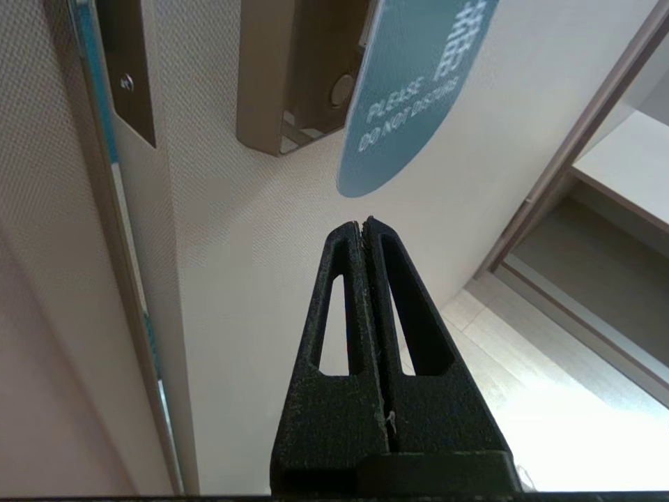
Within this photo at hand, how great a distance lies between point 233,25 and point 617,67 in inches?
36.15

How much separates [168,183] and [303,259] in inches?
6.26

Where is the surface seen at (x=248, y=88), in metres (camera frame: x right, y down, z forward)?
(-0.033, -0.062, 0.171)

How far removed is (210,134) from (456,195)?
1.441 ft

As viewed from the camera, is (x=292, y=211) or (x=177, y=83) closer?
(x=177, y=83)

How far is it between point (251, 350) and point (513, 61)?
352mm

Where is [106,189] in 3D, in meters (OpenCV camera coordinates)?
(-0.107, -0.029, 0.209)

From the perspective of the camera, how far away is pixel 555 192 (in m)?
1.116

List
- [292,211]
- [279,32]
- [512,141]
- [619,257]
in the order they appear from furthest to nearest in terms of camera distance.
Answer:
[619,257]
[512,141]
[292,211]
[279,32]

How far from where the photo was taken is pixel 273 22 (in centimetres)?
14.6

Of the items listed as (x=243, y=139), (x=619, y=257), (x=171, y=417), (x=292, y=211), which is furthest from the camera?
(x=619, y=257)

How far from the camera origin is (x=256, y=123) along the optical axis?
0.179 m

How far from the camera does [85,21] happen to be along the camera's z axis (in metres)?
0.154

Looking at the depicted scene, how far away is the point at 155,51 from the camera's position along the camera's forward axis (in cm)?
14.2

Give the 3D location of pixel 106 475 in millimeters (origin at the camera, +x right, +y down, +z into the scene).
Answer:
(-210, 207, 404)

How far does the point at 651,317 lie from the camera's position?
1231mm

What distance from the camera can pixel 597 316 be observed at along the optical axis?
3.933 feet

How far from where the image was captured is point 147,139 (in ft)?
0.567

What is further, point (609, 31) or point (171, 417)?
point (609, 31)

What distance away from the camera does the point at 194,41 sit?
0.492 ft

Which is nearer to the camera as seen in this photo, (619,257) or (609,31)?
(609,31)

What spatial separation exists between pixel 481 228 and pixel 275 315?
1.975ft

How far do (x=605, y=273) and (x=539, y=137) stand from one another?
0.745 meters
